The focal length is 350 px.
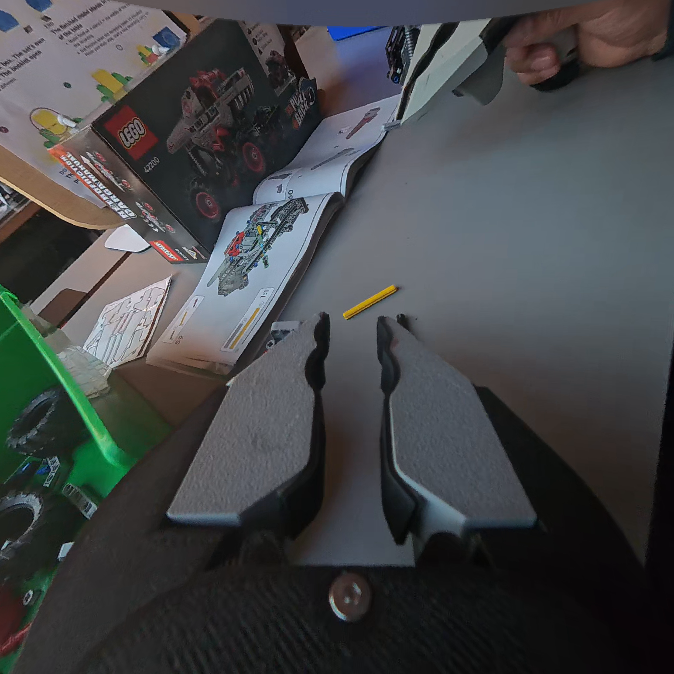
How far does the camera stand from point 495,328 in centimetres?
18.5

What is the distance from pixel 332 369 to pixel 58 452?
22.3 centimetres

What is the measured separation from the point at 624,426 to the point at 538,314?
0.217 ft

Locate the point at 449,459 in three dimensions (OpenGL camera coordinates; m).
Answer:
(0.024, -0.026, -0.072)

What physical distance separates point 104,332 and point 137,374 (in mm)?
113

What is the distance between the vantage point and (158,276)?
0.426 meters

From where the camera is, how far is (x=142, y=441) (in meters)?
0.139

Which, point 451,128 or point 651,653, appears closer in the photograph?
point 651,653

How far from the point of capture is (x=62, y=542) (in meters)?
0.221

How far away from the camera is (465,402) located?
0.286ft

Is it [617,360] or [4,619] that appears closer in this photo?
[617,360]

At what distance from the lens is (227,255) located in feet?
1.160

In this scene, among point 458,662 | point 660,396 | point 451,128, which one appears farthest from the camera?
point 451,128

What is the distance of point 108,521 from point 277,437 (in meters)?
0.033

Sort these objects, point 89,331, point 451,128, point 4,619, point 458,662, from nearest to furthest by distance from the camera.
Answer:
point 458,662 < point 4,619 < point 451,128 < point 89,331

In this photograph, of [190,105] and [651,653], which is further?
[190,105]

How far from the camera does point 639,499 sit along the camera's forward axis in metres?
0.118

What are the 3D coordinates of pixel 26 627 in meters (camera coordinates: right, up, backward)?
(-0.171, -0.162, -0.198)

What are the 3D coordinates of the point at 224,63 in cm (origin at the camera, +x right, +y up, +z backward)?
(-10.8, 26.7, -36.3)

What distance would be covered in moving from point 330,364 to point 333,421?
0.040 m

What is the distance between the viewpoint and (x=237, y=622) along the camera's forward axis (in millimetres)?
46

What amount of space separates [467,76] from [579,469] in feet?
0.793

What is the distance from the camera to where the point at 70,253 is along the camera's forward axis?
5.350ft
